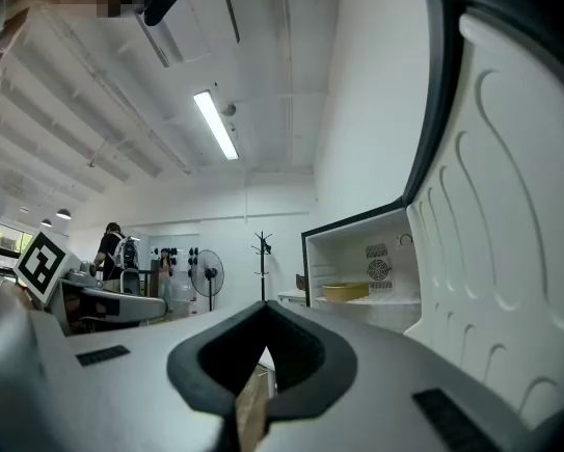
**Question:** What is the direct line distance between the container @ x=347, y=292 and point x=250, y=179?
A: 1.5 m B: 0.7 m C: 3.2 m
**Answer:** C

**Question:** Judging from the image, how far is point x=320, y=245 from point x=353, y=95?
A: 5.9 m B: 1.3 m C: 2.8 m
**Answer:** B

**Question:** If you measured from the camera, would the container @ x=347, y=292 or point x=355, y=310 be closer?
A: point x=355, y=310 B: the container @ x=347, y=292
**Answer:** B

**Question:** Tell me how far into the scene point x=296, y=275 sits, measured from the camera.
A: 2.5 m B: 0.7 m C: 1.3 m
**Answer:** A

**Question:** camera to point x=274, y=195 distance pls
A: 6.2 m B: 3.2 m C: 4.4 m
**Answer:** B

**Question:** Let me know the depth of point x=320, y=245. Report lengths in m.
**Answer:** 0.6 m

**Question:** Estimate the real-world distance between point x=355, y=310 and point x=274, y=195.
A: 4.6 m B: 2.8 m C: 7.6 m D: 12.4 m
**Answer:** B

